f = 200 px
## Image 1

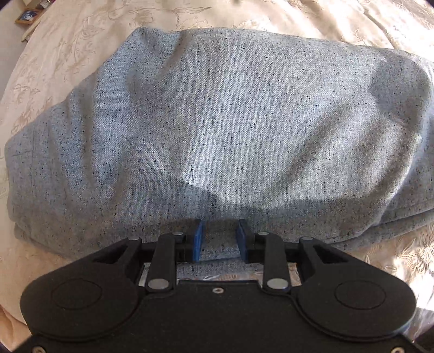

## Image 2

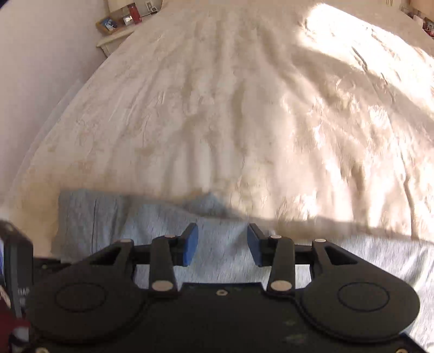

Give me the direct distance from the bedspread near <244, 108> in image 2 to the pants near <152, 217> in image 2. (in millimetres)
223
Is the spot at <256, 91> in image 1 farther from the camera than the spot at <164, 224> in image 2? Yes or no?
No
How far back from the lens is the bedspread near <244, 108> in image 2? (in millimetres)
321
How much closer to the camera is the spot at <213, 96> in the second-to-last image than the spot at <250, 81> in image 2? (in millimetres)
216
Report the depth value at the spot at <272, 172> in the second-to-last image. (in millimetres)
144
